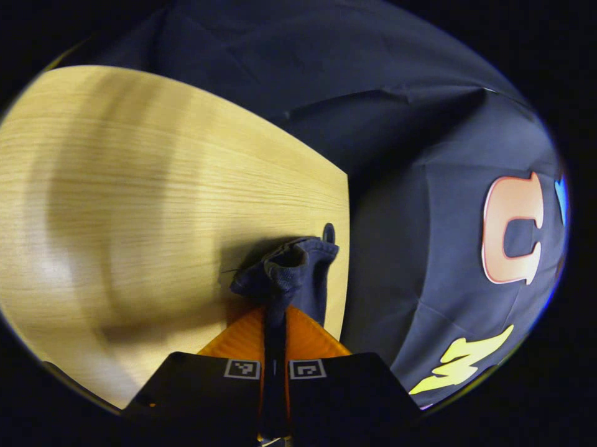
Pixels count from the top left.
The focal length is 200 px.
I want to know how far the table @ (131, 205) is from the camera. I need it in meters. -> 0.077 m
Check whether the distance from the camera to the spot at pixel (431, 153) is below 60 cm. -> yes
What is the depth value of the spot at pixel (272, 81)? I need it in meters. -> 0.405 m
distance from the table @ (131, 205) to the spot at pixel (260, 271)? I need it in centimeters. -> 10.2 cm
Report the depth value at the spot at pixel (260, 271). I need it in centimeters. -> 14.1 cm
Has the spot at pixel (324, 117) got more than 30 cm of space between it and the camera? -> yes
